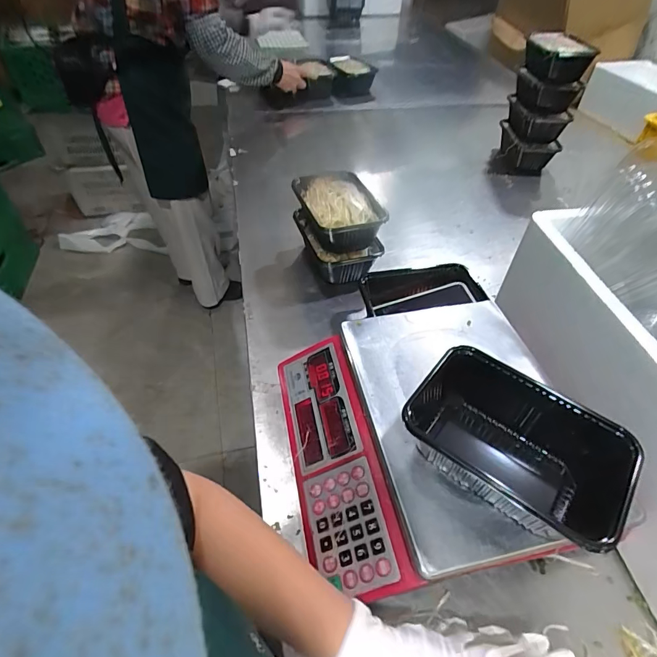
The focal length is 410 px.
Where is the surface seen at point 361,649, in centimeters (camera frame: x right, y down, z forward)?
(2.4, 23.4, 30.2)

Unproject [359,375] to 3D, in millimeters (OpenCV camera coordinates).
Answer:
(35, 55, 481)

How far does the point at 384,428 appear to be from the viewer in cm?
42.9

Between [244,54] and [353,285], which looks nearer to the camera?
[353,285]

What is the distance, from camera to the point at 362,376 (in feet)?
1.570

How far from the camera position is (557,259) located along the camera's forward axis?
1.664 ft

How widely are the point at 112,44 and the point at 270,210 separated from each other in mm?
652

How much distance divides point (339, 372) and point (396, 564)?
0.218 meters

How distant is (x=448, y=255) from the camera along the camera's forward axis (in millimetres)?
811

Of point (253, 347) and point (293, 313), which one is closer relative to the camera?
point (253, 347)

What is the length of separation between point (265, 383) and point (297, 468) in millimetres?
153

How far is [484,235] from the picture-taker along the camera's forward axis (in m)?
0.847

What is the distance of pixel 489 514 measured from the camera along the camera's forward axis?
374 millimetres

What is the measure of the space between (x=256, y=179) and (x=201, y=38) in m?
0.362

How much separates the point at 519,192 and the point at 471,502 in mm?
855

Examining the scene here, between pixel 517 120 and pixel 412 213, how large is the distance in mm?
380

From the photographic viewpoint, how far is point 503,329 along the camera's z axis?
0.522 m

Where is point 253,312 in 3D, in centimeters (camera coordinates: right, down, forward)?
(-12.6, -2.6, 69.6)

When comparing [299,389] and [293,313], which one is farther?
[293,313]

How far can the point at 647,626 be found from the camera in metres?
0.408

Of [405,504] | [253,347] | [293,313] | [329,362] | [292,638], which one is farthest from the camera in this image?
[293,313]

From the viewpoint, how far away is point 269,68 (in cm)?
112.4

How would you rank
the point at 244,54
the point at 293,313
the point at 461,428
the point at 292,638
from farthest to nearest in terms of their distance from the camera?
the point at 244,54 > the point at 293,313 > the point at 461,428 > the point at 292,638
